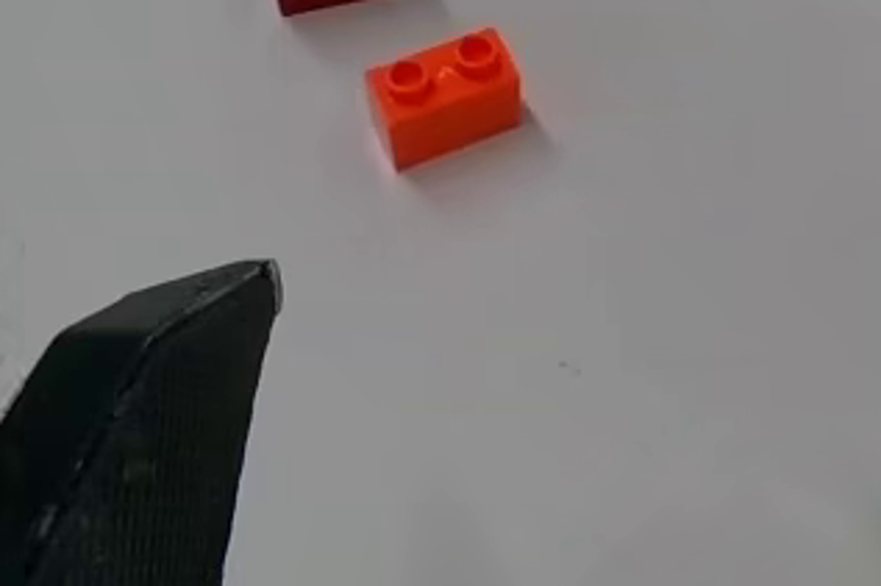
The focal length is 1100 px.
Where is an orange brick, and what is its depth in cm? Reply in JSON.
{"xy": [443, 95], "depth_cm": 23.6}
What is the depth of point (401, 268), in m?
0.233
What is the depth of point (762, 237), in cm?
23.8
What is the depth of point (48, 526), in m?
0.060
